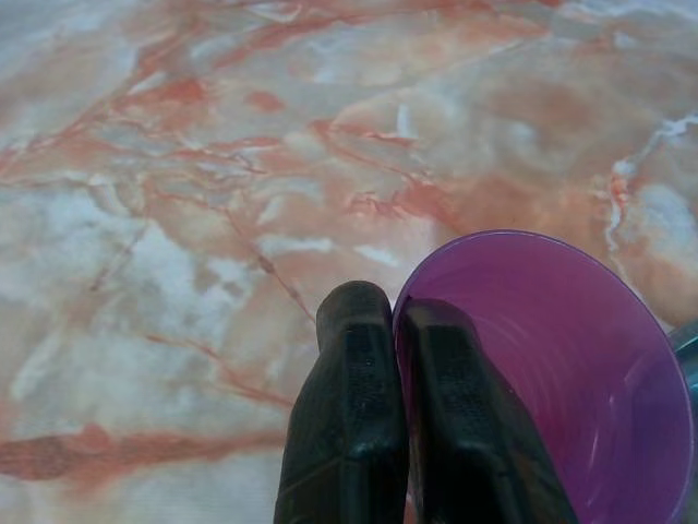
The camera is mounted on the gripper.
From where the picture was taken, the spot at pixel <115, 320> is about 20.6 cm away.
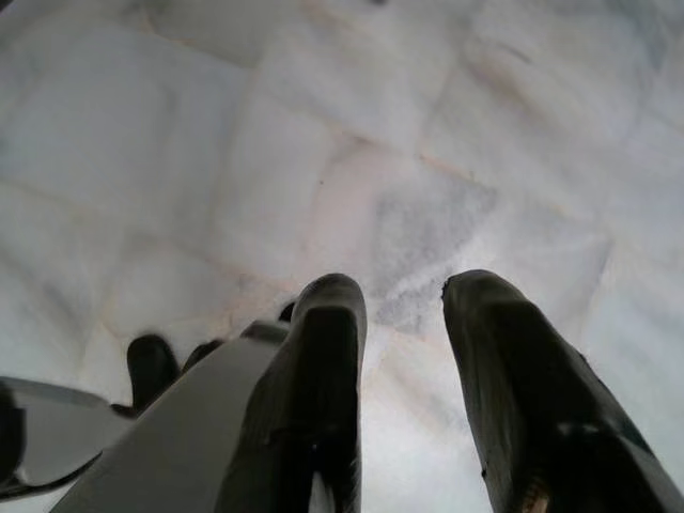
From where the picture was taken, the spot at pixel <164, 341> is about 67.0 cm away.
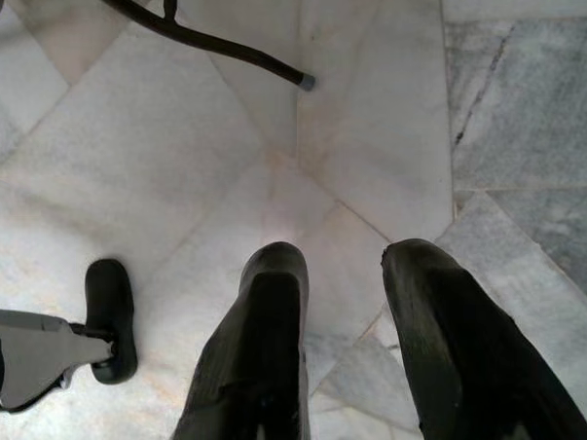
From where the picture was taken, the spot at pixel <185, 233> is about 65.9 cm away.
